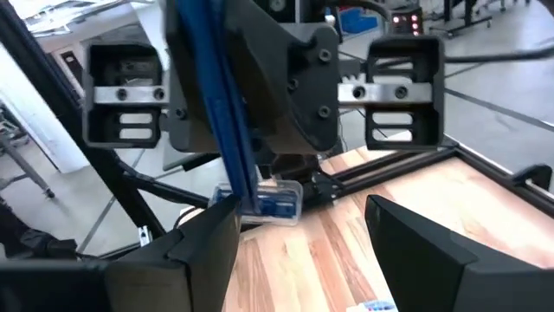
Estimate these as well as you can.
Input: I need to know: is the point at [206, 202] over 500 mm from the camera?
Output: Yes.
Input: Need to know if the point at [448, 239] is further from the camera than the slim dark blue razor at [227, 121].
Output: No.
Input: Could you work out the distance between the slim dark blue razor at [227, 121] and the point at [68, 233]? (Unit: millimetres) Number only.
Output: 3530
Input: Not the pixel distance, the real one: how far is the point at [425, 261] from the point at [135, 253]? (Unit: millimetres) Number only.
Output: 69
